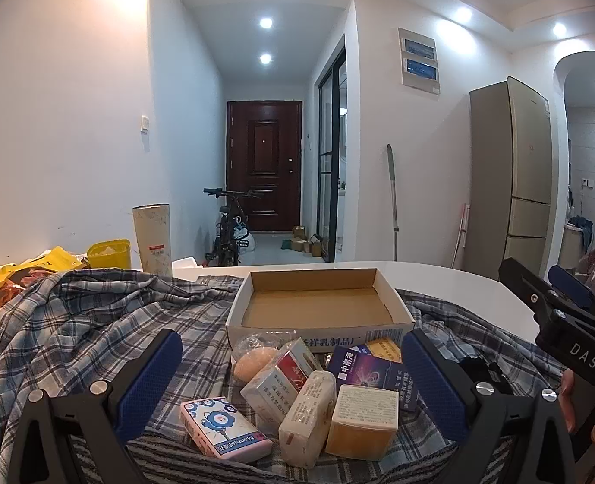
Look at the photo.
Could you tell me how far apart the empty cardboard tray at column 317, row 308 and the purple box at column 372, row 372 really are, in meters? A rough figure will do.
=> 0.20
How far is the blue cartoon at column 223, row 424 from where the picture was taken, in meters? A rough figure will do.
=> 0.17
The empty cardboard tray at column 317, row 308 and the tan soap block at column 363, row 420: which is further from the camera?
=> empty cardboard tray
